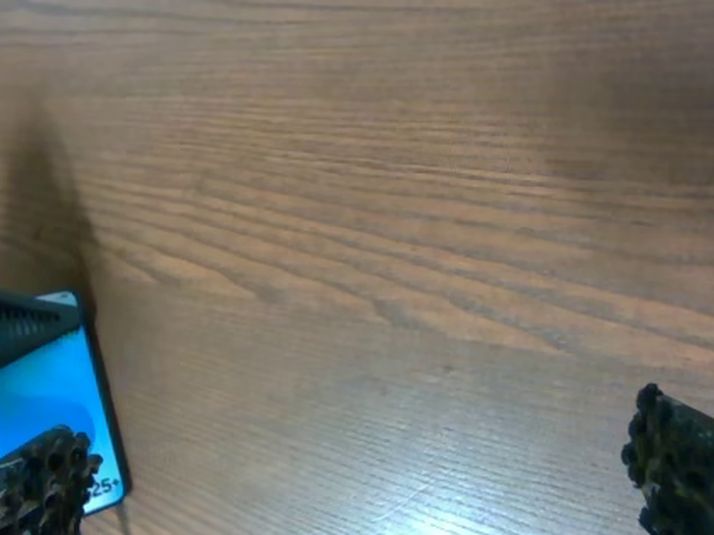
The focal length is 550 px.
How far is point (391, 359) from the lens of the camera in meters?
0.305

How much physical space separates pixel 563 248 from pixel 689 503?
0.690ft

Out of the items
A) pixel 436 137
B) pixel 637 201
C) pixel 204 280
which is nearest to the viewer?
pixel 637 201

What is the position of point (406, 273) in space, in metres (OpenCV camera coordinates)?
(0.028, 0.003, 0.310)

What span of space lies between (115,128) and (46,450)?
394mm

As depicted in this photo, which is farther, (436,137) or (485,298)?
(436,137)

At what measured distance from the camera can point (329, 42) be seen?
35.6 centimetres

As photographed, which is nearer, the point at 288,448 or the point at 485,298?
the point at 485,298

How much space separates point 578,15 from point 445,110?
0.084 meters

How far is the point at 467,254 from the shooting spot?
29.8 centimetres

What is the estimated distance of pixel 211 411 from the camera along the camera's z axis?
0.346 m

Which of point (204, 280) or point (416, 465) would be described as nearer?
point (416, 465)

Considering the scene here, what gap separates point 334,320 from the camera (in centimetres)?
32.3

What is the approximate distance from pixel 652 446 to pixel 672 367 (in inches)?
7.44

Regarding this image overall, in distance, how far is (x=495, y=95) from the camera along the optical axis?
306 mm

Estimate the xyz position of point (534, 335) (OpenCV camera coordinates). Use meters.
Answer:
(0.089, 0.034, 0.278)

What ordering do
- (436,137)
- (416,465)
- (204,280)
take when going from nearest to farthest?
(416,465), (436,137), (204,280)

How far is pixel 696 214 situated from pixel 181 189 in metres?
0.313

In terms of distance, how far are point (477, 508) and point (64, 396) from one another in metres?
0.268

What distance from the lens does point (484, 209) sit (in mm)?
298

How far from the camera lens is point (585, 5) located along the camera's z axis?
0.295 m

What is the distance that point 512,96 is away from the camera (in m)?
0.302

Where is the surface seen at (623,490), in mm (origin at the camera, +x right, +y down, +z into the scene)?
(121, 101, 252)
